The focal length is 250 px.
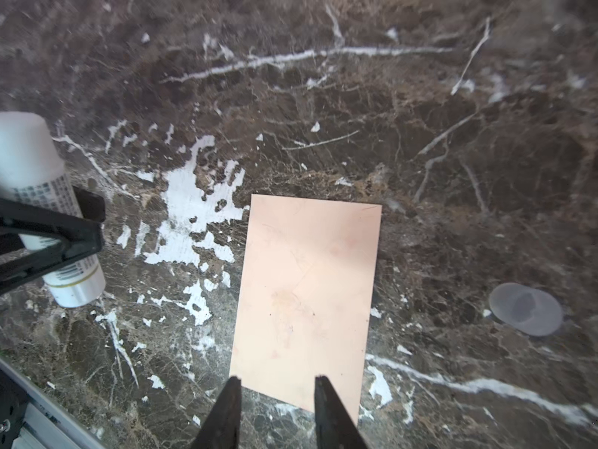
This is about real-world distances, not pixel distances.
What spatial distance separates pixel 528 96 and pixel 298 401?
27.0 centimetres

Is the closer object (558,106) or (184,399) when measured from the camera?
(558,106)

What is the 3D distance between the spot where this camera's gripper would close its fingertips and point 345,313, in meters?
0.121

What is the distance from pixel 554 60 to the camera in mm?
187

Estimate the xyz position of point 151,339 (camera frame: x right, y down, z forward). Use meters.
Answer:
(-0.153, 0.111, 0.246)

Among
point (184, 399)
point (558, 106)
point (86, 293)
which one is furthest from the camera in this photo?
point (184, 399)

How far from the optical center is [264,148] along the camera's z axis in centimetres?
23.1

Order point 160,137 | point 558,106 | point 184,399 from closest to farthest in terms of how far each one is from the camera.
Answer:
1. point 558,106
2. point 184,399
3. point 160,137

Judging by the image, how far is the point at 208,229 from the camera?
0.239m

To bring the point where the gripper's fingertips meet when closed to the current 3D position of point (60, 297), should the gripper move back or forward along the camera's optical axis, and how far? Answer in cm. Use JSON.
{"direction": "forward", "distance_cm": 2.9}

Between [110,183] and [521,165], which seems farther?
[110,183]

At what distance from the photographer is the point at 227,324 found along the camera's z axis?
228mm

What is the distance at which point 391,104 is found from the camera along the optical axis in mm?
208

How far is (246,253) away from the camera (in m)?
0.227

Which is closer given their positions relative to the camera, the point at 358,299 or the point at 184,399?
the point at 358,299

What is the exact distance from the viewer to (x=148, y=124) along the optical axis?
0.264 metres

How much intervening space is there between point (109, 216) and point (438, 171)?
330mm

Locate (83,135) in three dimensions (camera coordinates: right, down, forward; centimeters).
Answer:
(-26.5, -10.2, 28.6)

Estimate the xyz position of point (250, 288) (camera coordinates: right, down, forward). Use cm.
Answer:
(-4.5, 5.4, 22.4)

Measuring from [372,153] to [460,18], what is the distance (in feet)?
0.363

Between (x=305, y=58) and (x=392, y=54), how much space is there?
72 mm

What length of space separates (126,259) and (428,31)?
1.123 feet

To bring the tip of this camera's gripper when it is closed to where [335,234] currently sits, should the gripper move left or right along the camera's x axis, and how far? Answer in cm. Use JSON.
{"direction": "right", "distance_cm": 3.9}

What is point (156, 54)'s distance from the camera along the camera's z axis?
0.879 feet

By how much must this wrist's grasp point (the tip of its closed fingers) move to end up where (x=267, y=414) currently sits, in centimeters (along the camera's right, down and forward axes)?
(-1.8, 10.2, 12.1)

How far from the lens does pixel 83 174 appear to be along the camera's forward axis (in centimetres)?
28.2

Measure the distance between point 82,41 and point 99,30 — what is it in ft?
0.101
